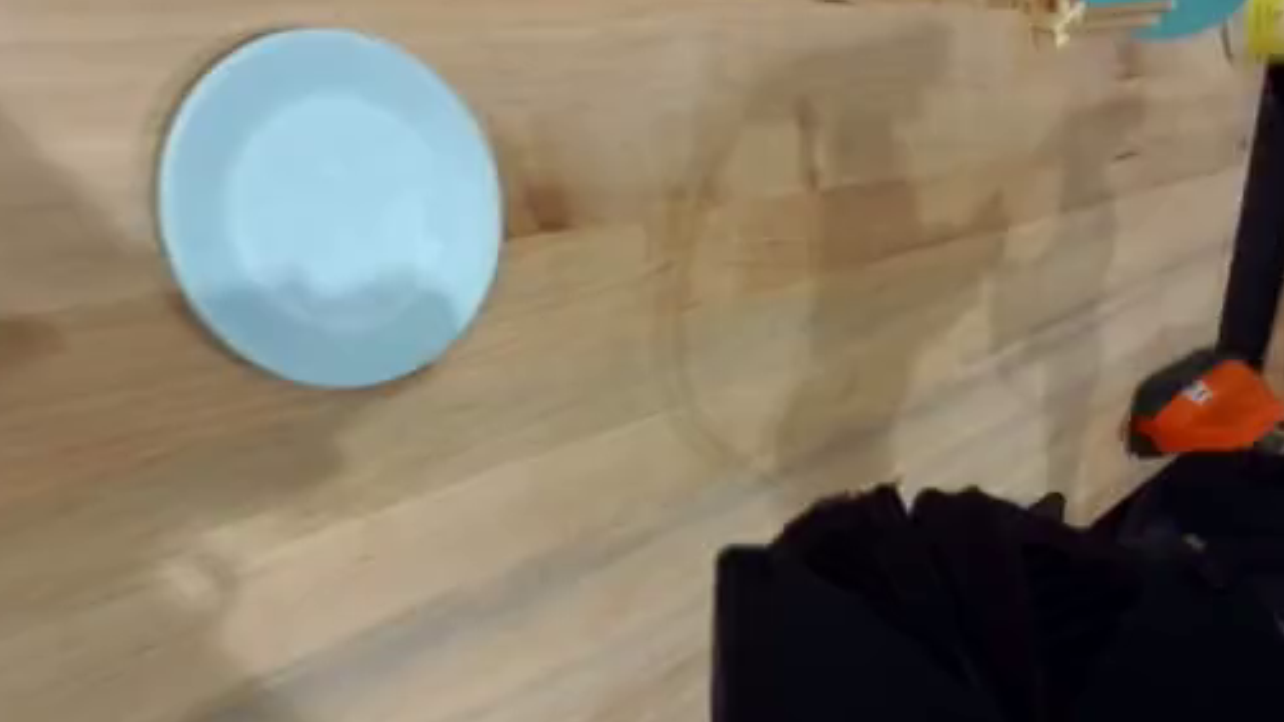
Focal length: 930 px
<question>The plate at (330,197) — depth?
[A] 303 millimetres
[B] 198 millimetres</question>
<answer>A</answer>
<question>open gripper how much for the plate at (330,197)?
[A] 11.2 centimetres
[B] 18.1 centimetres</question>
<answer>A</answer>
